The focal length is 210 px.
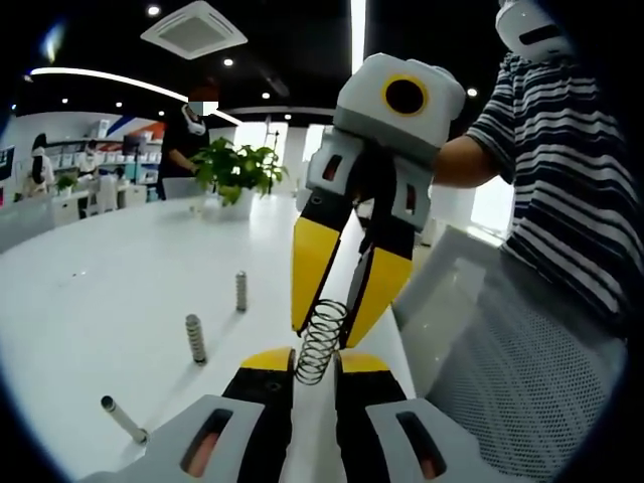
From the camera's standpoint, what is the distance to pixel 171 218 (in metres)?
0.68

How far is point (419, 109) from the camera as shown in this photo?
9.8 cm

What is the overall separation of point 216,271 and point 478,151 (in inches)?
20.08

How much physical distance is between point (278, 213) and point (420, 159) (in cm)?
95.0

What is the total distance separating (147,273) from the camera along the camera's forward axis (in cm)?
30.0

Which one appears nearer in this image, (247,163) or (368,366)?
(368,366)

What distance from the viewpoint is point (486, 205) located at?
3.00 meters

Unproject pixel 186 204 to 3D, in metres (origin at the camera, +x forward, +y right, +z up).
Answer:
(0.999, -0.722, 0.248)

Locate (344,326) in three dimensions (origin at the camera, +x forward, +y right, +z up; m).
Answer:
(0.086, 0.011, -0.033)

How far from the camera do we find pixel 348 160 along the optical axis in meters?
0.12

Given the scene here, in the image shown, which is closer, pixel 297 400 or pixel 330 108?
pixel 297 400

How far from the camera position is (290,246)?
58.0 centimetres

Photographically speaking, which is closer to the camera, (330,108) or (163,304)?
(163,304)

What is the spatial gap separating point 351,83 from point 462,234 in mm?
285

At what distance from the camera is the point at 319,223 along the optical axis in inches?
3.79

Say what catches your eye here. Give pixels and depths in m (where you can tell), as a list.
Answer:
- small steel spring [323,337]: 0.090 m
- leaning bare pin [122,417]
- bare upright pin [242,291]: 0.263 m
- potted plant [236,172]: 0.742 m

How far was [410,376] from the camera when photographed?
0.19 meters

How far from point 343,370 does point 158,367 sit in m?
0.19
